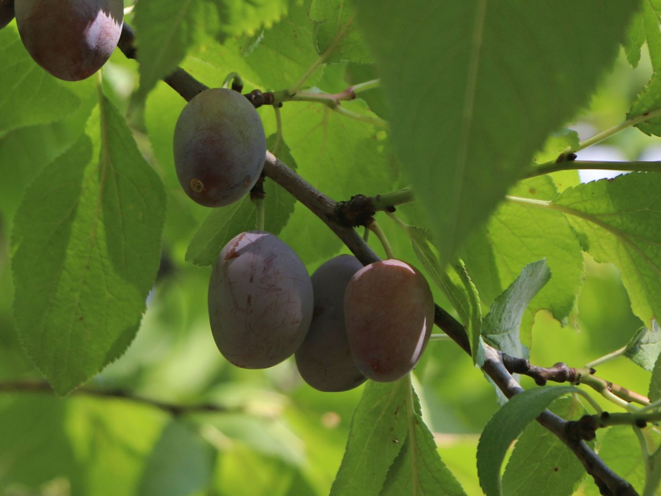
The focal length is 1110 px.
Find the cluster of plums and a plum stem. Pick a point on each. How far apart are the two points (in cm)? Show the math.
Cluster of plums: at (277, 279), depth ≈ 29.6 cm
Plum stem: at (277, 130), depth ≈ 35.2 cm
Difference in the image plane ≈ 4.5 cm
Depth difference = 35.2 - 29.6 = 5.6 cm
Straight-line distance = sqrt(difference in the image plane^2 + depth difference^2) = sqrt(4.5^2 + 5.6^2) = 7.2 cm
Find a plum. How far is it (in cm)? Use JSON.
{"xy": [259, 301], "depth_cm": 29.2}
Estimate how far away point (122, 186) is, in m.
0.353
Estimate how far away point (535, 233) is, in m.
0.339
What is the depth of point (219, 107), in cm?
29.2
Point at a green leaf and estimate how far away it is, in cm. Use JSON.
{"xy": [86, 253], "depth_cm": 35.0}
